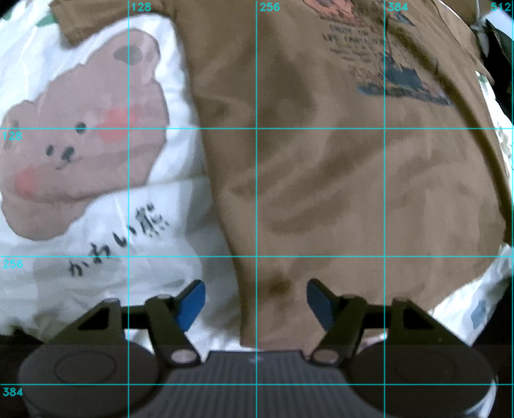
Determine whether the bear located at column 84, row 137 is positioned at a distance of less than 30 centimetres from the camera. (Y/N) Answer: Y
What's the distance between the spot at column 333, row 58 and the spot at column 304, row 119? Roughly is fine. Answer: 10 centimetres
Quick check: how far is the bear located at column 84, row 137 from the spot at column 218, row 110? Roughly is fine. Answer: 12 centimetres
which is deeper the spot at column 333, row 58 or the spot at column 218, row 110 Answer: the spot at column 333, row 58
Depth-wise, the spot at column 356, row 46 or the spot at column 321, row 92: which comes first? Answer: the spot at column 321, row 92
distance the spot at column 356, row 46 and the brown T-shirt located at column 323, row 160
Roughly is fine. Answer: 17 centimetres
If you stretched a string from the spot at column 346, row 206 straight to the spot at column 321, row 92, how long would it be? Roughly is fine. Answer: 10 centimetres
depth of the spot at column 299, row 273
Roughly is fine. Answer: 18 centimetres
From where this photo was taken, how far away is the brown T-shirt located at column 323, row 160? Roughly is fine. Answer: 19 centimetres
